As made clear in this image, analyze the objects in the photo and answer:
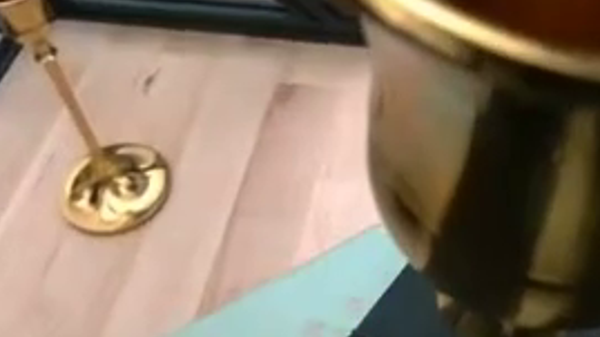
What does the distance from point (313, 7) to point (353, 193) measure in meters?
0.145

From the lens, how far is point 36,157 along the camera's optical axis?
49.0 centimetres

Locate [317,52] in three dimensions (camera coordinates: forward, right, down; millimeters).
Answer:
(522, 14, -83)

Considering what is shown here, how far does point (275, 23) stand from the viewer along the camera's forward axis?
53.0cm

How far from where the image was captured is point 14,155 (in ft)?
1.616

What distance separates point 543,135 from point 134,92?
1.596ft

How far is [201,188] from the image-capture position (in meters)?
0.458

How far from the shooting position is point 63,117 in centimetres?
50.9

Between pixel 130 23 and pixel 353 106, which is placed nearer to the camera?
pixel 353 106

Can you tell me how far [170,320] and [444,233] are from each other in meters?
0.357

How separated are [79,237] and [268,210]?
0.364ft

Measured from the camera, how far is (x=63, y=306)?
41.9 centimetres

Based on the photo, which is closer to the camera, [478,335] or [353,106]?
[478,335]

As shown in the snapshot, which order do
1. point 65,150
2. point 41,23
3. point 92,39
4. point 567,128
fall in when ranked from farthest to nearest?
point 92,39
point 65,150
point 41,23
point 567,128

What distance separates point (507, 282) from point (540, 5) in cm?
3.5

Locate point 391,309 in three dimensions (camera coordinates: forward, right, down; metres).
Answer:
(0.081, 0.010, 0.016)

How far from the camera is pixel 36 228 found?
0.455 m

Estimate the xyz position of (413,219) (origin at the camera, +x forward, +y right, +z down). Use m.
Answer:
(0.068, 0.011, 0.005)

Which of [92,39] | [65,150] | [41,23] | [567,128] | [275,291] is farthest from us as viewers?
[92,39]

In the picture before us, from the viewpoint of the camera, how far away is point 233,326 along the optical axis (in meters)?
0.230

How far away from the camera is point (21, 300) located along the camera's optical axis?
42.5cm

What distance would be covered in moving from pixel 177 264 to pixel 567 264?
0.380m

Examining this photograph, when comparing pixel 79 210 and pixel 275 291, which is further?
pixel 79 210
